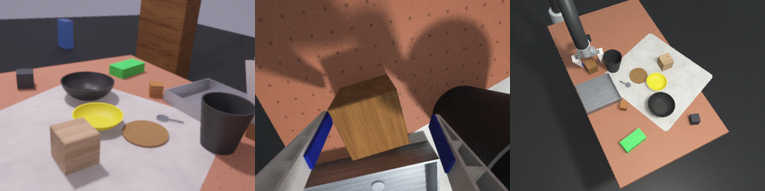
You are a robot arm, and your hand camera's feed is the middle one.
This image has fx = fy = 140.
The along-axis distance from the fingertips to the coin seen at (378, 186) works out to 0.7 centimetres.
